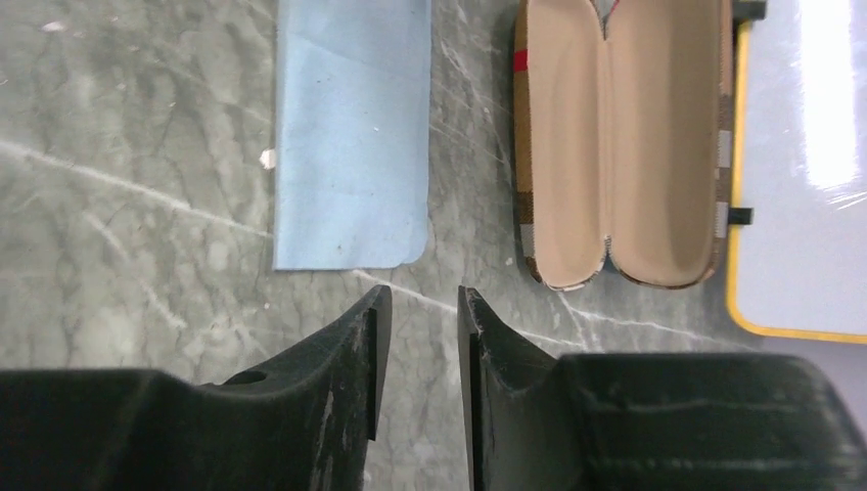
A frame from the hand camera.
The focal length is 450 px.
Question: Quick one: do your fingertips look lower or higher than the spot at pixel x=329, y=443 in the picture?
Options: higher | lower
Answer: higher

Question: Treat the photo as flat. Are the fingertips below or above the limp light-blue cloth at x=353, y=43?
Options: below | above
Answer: below

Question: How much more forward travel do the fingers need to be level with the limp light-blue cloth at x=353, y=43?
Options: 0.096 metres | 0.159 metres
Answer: 0.096 metres

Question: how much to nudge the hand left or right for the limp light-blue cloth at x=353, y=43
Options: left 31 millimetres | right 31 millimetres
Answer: left 31 millimetres

